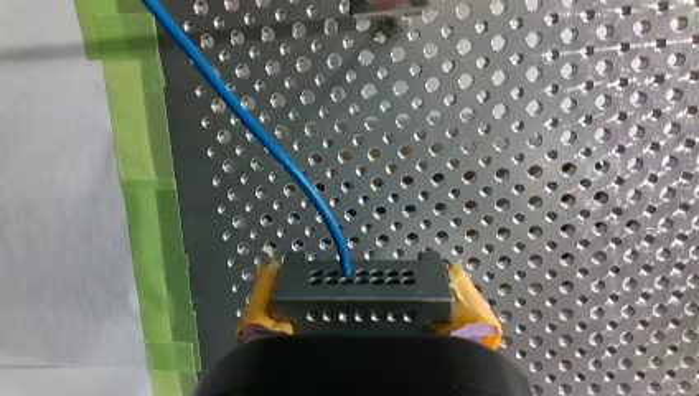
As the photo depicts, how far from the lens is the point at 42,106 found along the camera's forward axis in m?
0.34

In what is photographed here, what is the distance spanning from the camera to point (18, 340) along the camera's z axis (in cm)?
41.5

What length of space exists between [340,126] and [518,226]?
0.14 meters

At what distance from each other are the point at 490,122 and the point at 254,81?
0.500 ft

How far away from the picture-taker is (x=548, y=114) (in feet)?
1.00

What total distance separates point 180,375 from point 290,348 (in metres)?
0.35

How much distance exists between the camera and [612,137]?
0.31m

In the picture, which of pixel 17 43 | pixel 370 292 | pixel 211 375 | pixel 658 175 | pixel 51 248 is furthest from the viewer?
pixel 51 248

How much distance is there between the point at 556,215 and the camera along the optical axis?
0.32 metres

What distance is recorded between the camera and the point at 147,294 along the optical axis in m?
0.38

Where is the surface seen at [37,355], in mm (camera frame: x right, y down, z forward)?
(-262, 119, 414)

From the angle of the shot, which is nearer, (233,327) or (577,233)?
(577,233)

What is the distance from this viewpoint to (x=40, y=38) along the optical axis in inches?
13.02

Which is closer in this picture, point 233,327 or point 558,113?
point 558,113

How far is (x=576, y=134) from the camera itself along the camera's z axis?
0.31 metres

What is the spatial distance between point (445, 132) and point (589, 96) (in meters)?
0.09

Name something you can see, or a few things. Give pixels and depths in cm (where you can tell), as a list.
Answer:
- black connector (363, 294): 11.1 cm
- blue cable (272, 149)

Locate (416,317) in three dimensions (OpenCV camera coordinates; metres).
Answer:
(0.014, 0.024, 0.111)
